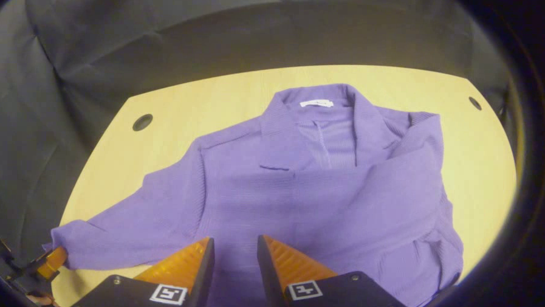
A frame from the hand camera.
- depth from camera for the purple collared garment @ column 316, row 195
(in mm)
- 209 millimeters
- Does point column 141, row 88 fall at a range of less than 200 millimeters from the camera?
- Nope
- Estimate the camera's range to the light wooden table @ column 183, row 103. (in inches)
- 15.0 inches
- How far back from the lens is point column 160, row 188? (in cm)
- 23.4 centimeters
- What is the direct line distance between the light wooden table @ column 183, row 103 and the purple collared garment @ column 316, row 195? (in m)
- 0.346 meters
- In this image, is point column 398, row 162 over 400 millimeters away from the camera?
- Nope
